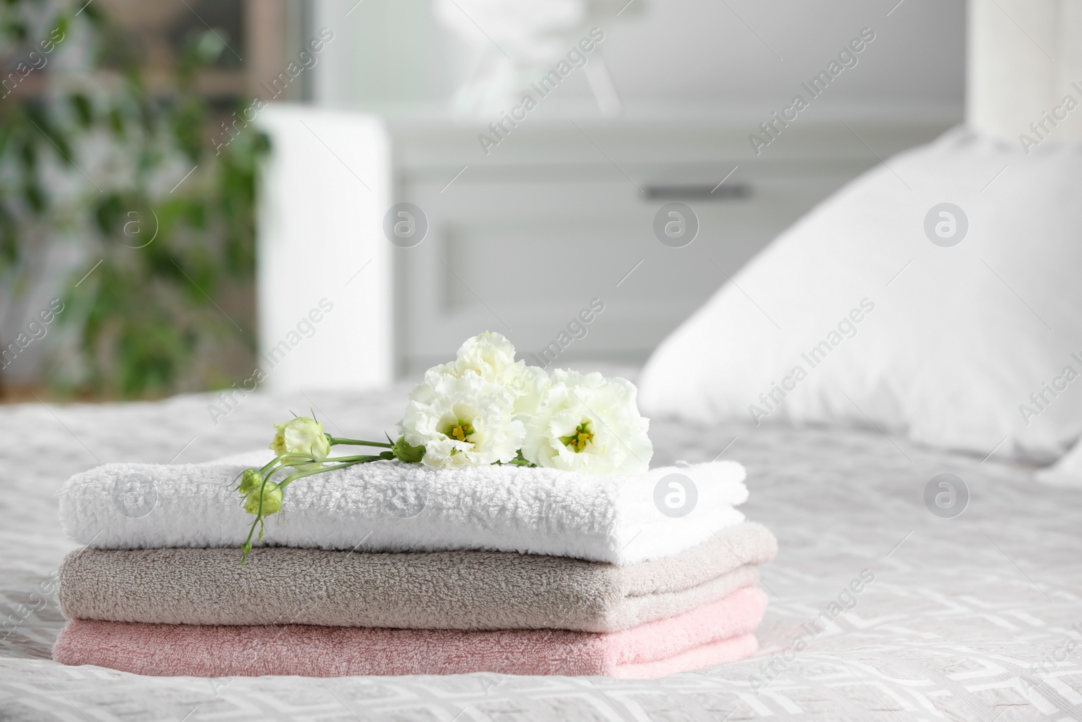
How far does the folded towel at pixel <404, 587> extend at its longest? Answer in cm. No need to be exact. approximately 33cm
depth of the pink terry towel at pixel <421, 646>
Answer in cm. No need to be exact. approximately 80cm
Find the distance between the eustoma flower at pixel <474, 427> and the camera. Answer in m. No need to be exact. approximately 0.83m
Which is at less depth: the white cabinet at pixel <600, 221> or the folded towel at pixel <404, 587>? the folded towel
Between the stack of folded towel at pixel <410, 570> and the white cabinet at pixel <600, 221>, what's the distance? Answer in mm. approximately 1688mm
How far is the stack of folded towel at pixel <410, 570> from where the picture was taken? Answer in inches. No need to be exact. approximately 31in
